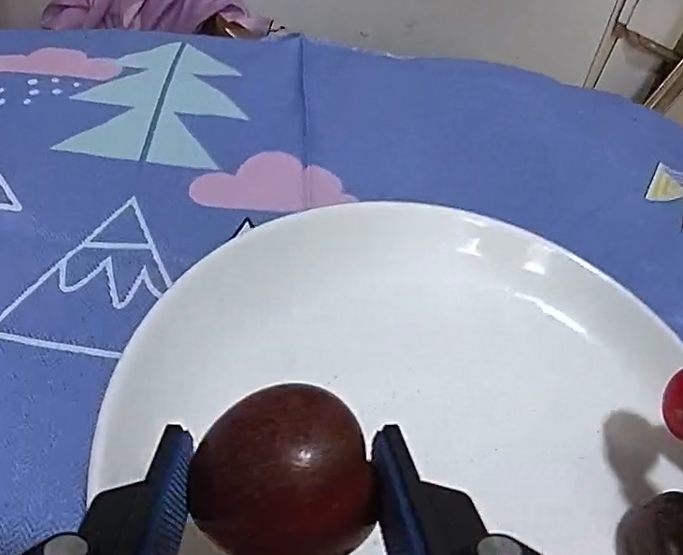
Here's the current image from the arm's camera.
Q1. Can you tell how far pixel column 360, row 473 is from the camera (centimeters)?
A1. 11 centimeters.

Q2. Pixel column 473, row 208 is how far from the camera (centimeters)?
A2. 32 centimeters.

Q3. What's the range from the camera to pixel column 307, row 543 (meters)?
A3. 0.10 meters.

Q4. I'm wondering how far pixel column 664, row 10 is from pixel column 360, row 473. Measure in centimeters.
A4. 158 centimeters.

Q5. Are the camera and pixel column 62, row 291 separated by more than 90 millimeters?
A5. Yep.

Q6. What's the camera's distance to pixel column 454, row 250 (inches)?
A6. 10 inches.

